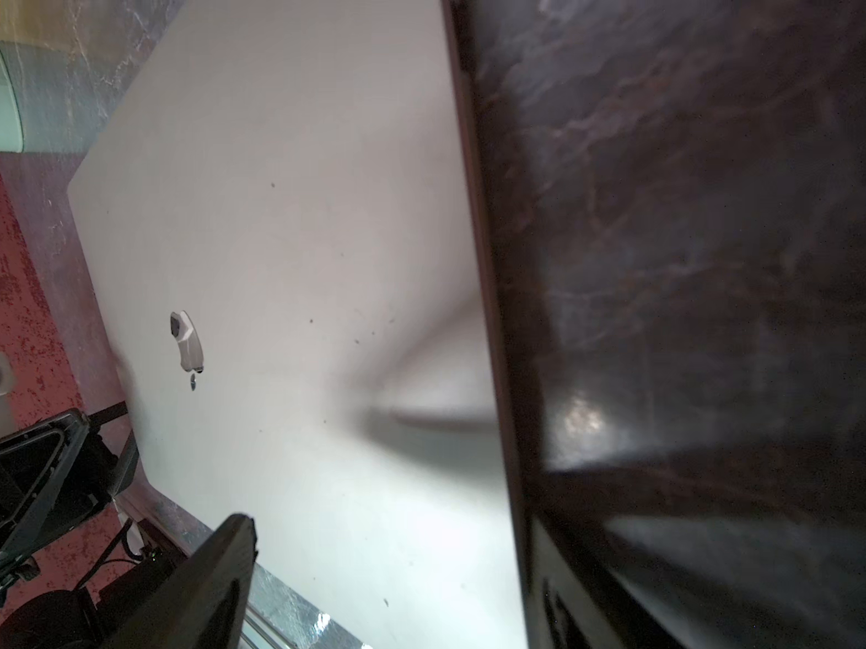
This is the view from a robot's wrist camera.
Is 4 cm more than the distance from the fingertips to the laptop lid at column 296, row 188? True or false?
False.
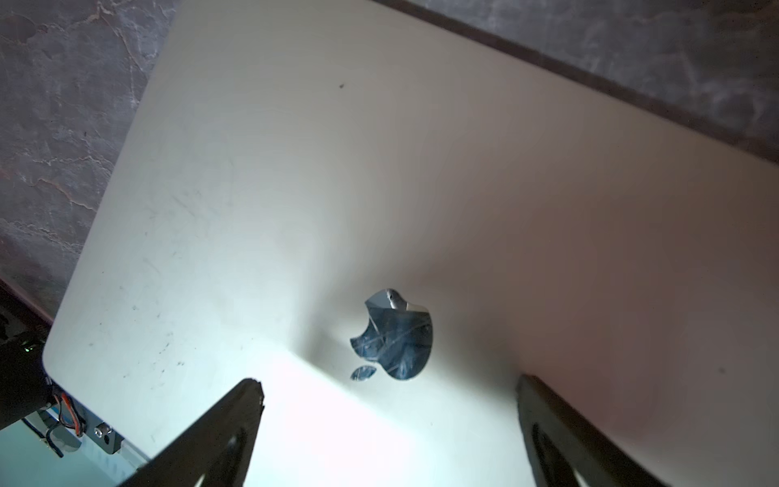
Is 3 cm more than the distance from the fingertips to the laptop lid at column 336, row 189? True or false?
False.
